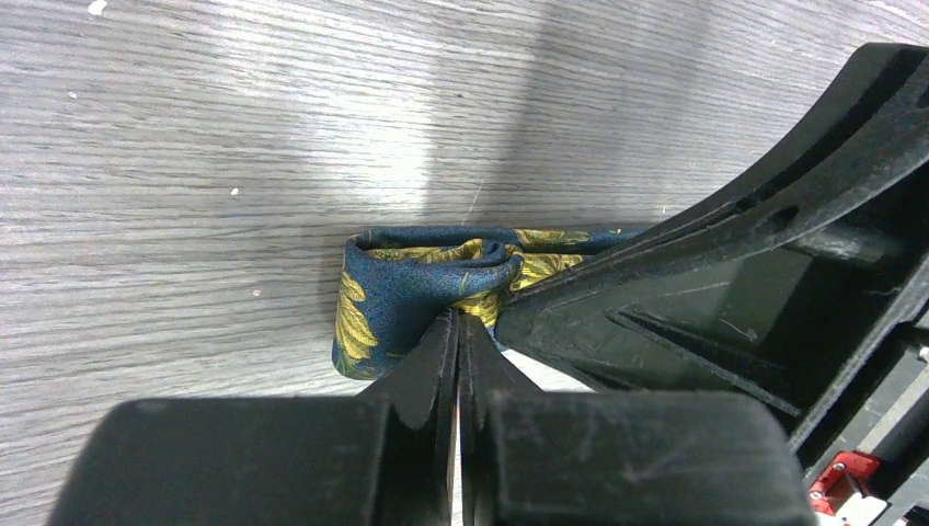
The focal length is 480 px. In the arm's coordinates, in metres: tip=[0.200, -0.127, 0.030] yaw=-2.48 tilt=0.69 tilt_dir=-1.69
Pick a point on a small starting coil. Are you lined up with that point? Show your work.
Small starting coil: at (406, 285)
Spot straight below the gripper: (427, 297)
Gap right in the image ≈ -0.018 m
Gap up in the image ≈ 0.019 m
Image right, in the arm's axes = (cos(yaw), sin(yaw)) = (cos(-2.48), sin(-2.48)) = (-0.789, -0.614)
Image up, in the arm's axes = (-sin(yaw), cos(yaw)) = (0.614, -0.789)
Move = gap right × image right + gap up × image up = -0.018 × (-0.789, -0.614) + 0.019 × (0.614, -0.789) = (0.026, -0.004) m
Goal = tip + move = (0.200, -0.127) + (0.026, -0.004) = (0.226, -0.131) m
Length of the move = √(0.026² + (-0.004)²) = 0.026 m
Lined up (within 0.02 m)? 0.026 ≥ 0.02, so no
